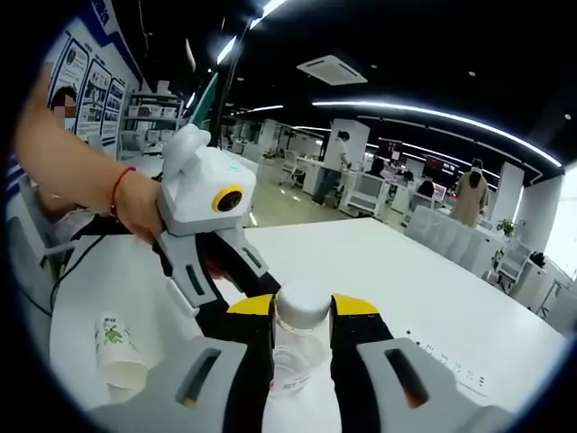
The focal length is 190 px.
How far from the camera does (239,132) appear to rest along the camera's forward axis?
187.85 inches

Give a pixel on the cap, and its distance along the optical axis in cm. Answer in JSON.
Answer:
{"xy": [302, 302], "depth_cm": 9.8}

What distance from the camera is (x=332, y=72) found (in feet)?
8.391

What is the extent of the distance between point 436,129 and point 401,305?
17.468 ft

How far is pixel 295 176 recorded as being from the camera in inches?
184.60

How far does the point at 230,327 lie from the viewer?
67 millimetres

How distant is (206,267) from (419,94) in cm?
387.0

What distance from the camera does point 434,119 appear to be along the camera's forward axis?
330.0 cm

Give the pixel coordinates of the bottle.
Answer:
[287, 365]

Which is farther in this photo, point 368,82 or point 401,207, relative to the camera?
point 401,207

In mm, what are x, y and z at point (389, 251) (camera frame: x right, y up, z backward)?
(321, -144, -608)

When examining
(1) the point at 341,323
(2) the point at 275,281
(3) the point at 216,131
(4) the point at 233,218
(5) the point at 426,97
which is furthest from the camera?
(5) the point at 426,97

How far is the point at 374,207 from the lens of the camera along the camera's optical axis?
8.352 ft

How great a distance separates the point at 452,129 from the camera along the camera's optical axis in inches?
128.85

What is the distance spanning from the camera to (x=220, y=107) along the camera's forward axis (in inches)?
17.90

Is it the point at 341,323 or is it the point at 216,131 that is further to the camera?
the point at 216,131

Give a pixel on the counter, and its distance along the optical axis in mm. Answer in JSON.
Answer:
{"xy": [433, 298], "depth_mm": 369}

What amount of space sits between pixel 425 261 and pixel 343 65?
2894mm

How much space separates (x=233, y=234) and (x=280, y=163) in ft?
16.447

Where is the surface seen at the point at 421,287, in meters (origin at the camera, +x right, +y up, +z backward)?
(0.338, -0.212, -0.414)

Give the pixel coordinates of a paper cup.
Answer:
[115, 347]
